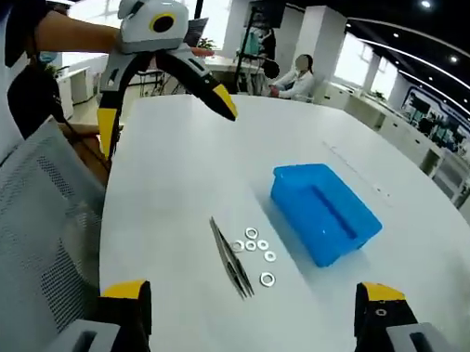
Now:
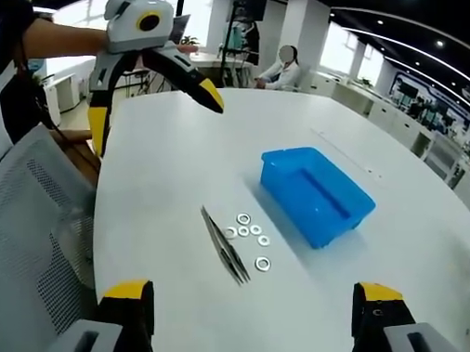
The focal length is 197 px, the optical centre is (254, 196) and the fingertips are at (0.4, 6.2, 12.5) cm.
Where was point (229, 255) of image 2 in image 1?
[235, 268]
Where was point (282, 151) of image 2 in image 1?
[294, 167]
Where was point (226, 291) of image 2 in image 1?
[230, 303]
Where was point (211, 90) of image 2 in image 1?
[224, 97]
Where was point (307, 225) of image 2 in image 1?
[314, 243]
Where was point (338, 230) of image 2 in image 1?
[344, 250]
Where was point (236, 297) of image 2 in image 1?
[240, 310]
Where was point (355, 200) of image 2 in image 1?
[362, 220]
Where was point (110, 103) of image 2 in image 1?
[120, 104]
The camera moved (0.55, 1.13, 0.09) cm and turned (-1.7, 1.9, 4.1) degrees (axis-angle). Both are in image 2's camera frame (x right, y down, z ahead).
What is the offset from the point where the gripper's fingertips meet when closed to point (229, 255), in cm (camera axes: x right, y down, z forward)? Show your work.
In image 1: (235, 268)
Lens distortion: small
Corrected for the turn = (235, 268) rotated by (1.7, -1.9, -4.1) degrees = (234, 263)
Disparity in y = 263 - 255 = 8 px, too small to triangulate
Depth by eye ≈ 22.6 cm
Right of the camera ≈ -3.0 cm
Down from the camera ≈ 7.0 cm
From the fingertips = (right, down, depth) - fingertips = (-3.0, 7.0, 22.6) - (0.4, 6.2, 12.5) = (-3.4, 0.8, 10.1) cm
Between the fingers? no
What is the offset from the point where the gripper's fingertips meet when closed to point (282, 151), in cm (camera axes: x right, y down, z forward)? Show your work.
In image 1: (294, 167)
Lens distortion: small
Corrected for the turn = (294, 167) rotated by (1.7, -1.9, -4.1) degrees = (285, 159)
Disparity in y = 159 - 151 = 8 px, too small to triangulate
Depth by eye ≈ 32.4 cm
Right of the camera = (x - centre x) * depth / focal length = (282 - 254) * 32.4 / 197 = 4.6 cm
Down from the camera = (y - centre y) * depth / focal length = (151 - 196) * 32.4 / 197 = -7.4 cm
From the fingertips = (right, down, depth) - fingertips = (4.6, -7.4, 32.4) - (0.4, 6.2, 12.5) = (4.2, -13.6, 19.9) cm
Between the fingers? no
